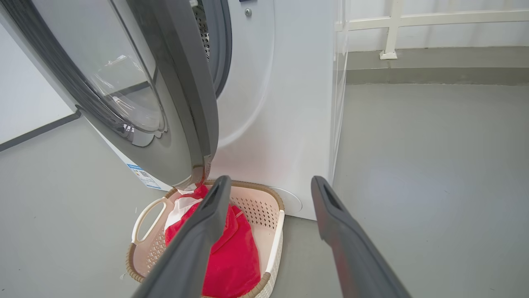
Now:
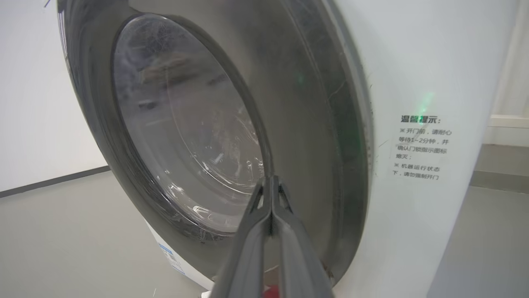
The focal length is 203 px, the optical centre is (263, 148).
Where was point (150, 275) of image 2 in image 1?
[124, 200]
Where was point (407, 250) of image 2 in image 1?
[298, 59]
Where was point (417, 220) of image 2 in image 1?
[298, 27]
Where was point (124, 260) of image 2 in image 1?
[94, 197]
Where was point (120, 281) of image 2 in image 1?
[95, 212]
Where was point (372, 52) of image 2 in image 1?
out of view
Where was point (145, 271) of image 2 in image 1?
[118, 199]
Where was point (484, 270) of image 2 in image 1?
[396, 136]
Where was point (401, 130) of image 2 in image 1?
out of view
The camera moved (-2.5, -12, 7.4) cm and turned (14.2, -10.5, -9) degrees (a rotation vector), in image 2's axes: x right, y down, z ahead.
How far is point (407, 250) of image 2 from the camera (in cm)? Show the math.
Same point in image 1: (298, 59)
Lens distortion: small
Without the rotation = (298, 59) rotated by (-14.2, 10.5, 9) degrees = (344, 120)
Parallax in y = 120 − 250 = -130 px
Pixels from centre = 120 − 148 = -28 px
Depth = (focal length × move down − pixels from centre × move ahead) ÷ parallax = (203 × (-12) − (-28) × 7.4) ÷ (-130) = (-2436 − (-207.2)) ÷ (-130) = -2228.8 ÷ (-130) = 17.1 cm
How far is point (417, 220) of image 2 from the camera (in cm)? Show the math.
Same point in image 1: (298, 27)
Lens distortion: small
Without the rotation = (298, 27) rotated by (-14.2, 10.5, 9) degrees = (346, 92)
Parallax in y = 92 − 220 = -128 px
Pixels from centre = 92 − 148 = -56 px
Depth = (focal length × move down − pixels from centre × move ahead) ÷ parallax = (203 × (-12) − (-56) × 7.4) ÷ (-128) = (-2436 − (-414.4)) ÷ (-128) = -2021.6 ÷ (-128) = 15.8 cm
